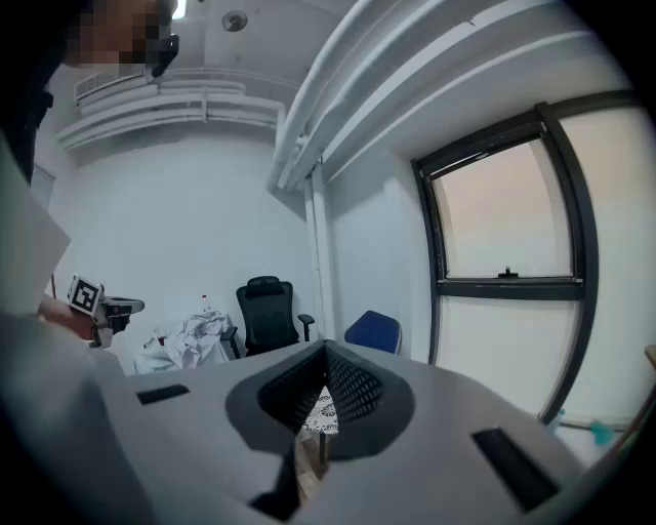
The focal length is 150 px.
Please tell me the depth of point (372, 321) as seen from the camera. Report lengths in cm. Roughly 80.5 centimeters.
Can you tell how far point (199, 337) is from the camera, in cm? Roughly 72.3 centimeters.
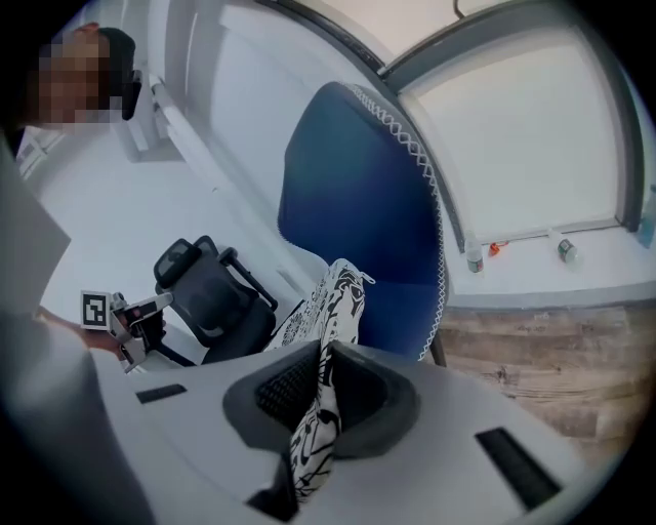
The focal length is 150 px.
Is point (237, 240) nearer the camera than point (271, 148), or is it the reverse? Point (271, 148).
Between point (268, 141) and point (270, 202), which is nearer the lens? Point (268, 141).
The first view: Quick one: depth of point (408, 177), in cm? Roughly 85.8 centimeters.
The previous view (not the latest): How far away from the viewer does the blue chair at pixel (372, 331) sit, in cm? Roughly 76.7 centimeters.
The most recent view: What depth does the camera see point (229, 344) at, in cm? Roughly 73.0 centimeters.
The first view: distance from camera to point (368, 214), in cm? Roughly 102.0 centimeters.
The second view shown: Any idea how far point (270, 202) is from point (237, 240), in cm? Roughly 39.8 centimeters.
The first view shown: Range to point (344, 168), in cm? Roughly 117.3 centimeters.
